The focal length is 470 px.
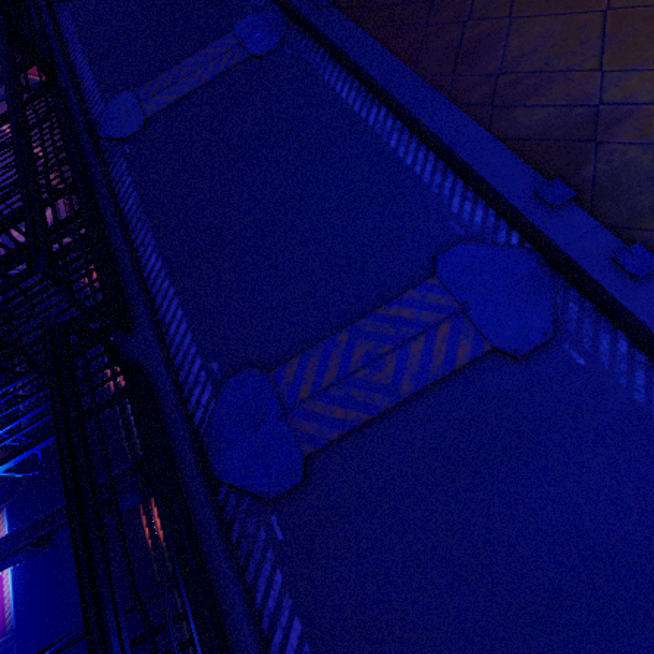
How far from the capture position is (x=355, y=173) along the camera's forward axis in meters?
4.78

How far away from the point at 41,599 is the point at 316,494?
61.6 feet

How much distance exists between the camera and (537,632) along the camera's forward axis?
3131mm

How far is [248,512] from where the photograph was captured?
12.2ft

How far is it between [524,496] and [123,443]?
18275mm

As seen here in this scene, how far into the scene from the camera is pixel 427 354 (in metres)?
3.87

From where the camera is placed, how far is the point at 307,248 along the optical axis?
14.9ft

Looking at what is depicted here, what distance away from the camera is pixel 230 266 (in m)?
4.67

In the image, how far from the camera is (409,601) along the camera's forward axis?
3309 millimetres

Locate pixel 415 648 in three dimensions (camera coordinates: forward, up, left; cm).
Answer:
(321, -195, -52)

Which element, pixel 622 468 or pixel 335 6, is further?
pixel 335 6

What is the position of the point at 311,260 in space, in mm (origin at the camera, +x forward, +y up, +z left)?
(4486, 663, 165)

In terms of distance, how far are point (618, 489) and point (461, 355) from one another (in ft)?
4.03

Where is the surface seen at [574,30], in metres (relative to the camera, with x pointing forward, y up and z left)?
(4.74, 3.03, -2.48)

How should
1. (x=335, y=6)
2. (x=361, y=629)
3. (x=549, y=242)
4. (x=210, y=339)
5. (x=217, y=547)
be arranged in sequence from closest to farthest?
1. (x=361, y=629)
2. (x=217, y=547)
3. (x=549, y=242)
4. (x=210, y=339)
5. (x=335, y=6)

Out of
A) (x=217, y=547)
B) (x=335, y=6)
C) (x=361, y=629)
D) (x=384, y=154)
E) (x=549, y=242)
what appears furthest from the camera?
(x=335, y=6)

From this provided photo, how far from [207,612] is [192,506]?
0.69m

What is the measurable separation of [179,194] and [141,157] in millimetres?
1023

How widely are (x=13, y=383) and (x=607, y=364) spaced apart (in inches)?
220

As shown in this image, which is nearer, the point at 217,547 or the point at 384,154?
the point at 217,547

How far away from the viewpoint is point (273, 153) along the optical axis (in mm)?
5174

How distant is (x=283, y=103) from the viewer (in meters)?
5.47
